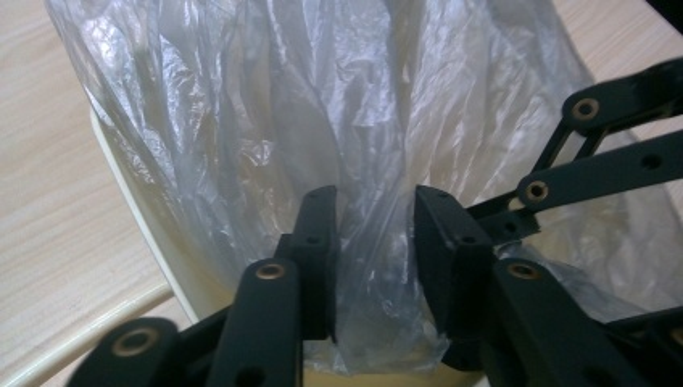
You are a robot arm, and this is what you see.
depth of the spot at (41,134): 246 mm
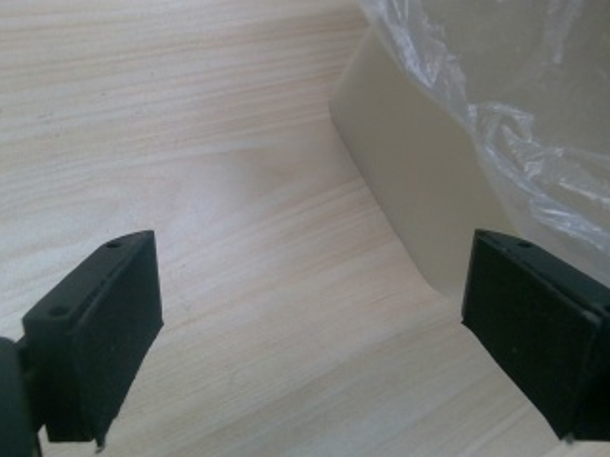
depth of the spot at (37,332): 59 mm
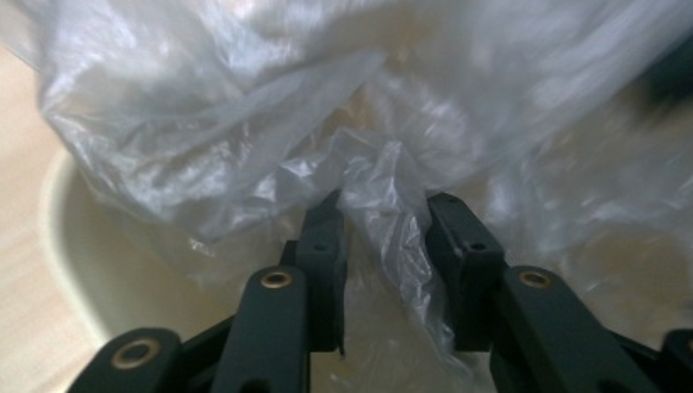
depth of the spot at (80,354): 195 mm
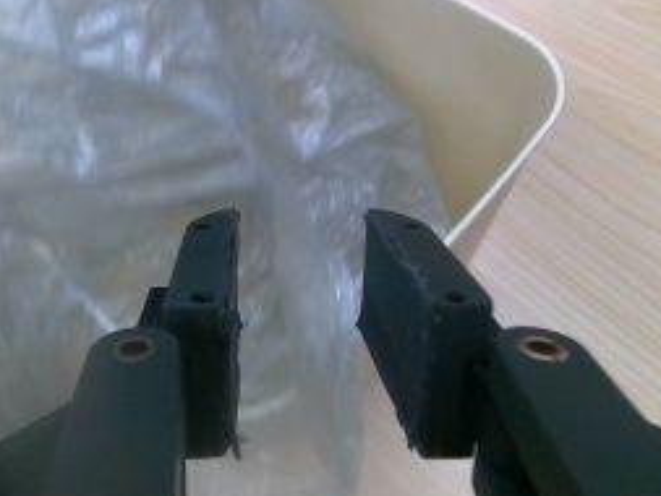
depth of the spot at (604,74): 358 mm
